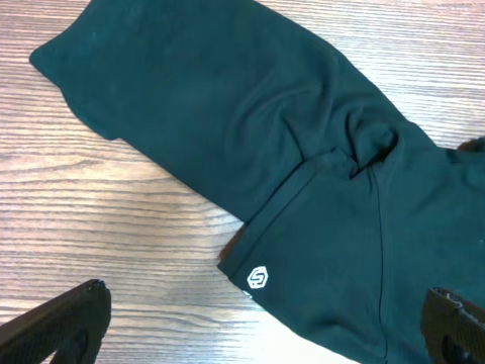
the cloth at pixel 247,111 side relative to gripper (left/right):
left
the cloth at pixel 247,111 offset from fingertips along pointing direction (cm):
22.5
